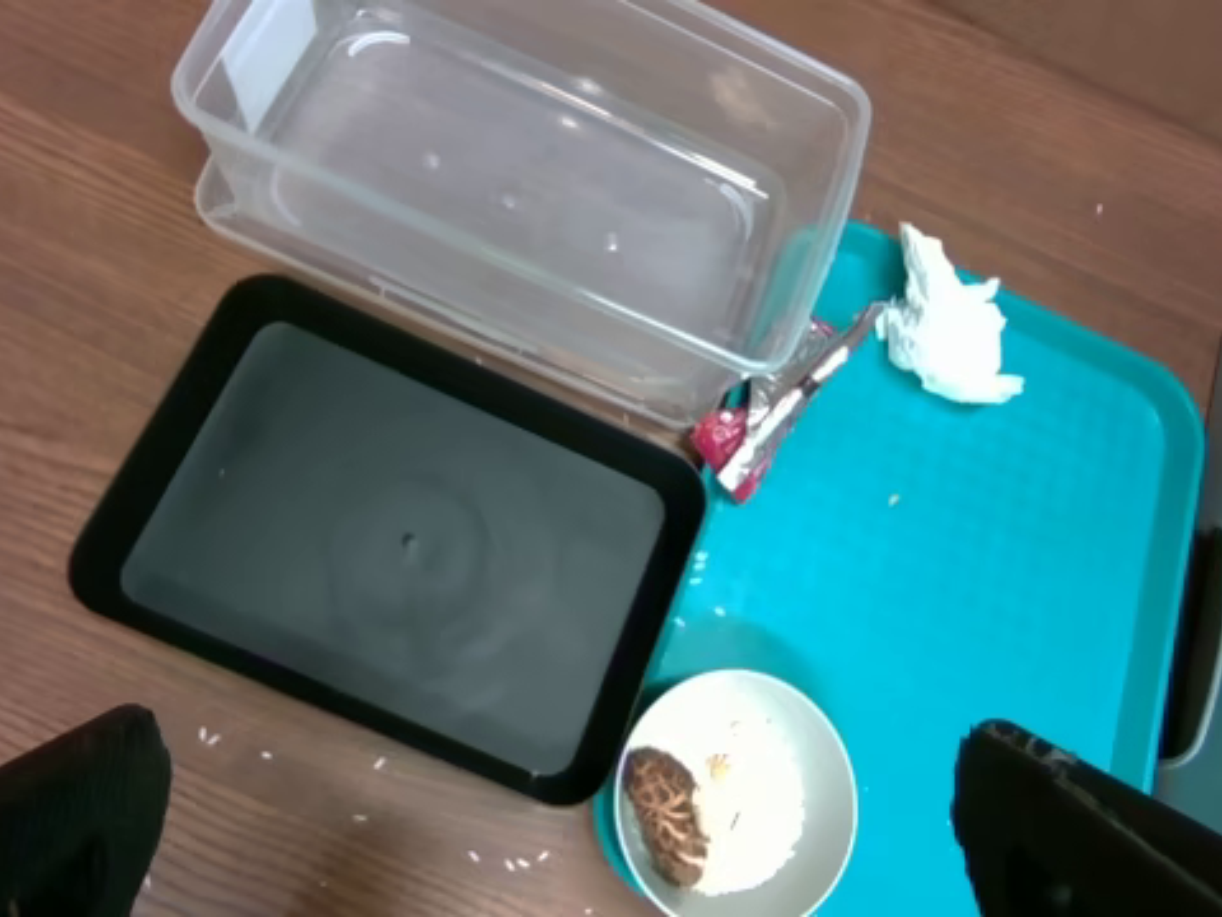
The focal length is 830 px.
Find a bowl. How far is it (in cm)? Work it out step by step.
Pixel: (724, 704)
Endpoints: (614, 793), (854, 793)
Span in the image = 854 - 614 = 240 px
Physical span ≈ 12.2 cm
Distance from the camera = focal length * physical span / span in the image = 830 * 12.2 / 240 = 42.2 cm
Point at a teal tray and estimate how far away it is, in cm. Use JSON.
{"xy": [950, 610], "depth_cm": 48.2}
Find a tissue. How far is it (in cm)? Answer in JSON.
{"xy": [938, 329], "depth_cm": 48.7}
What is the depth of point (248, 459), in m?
0.427
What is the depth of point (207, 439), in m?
0.426
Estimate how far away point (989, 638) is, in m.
0.482
